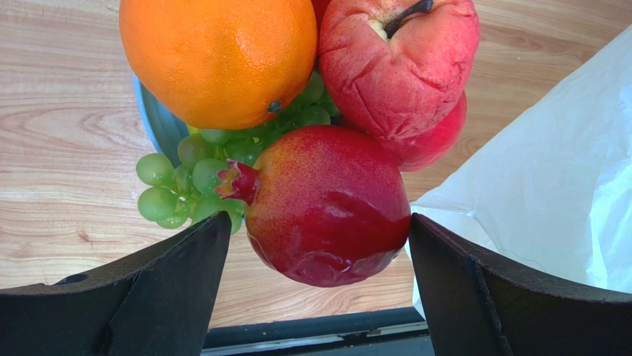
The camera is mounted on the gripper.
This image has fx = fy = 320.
[request] Is the TCP nearer the wrinkled red apple at (400,66) or the blue dish at (152,119)?
[reply] The wrinkled red apple — that one's closer.
[request] From the fingertips, how far forward (along the gripper axis) is the grapes at (174,185)?
[reply] Around 1.0 in forward.
[request] What's the distance between the gripper's fingertips and the pomegranate at (327,203)?
[reply] I'd put it at 1.4 in.
[request] I need to line up with the grapes at (174,185). How far sideways?
[reply] About 3.0 in left, I think.
